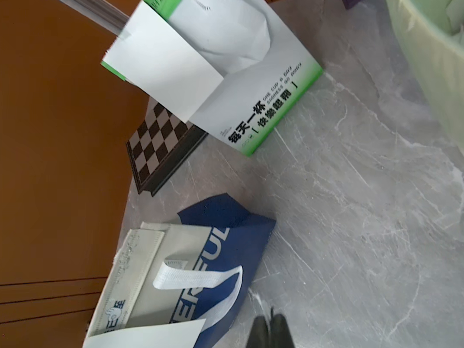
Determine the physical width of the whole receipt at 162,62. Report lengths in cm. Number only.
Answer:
8.6
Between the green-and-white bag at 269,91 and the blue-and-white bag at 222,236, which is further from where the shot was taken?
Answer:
green-and-white bag
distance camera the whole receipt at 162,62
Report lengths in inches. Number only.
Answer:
15.1
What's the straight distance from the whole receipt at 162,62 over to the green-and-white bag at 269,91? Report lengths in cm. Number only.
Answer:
16.7
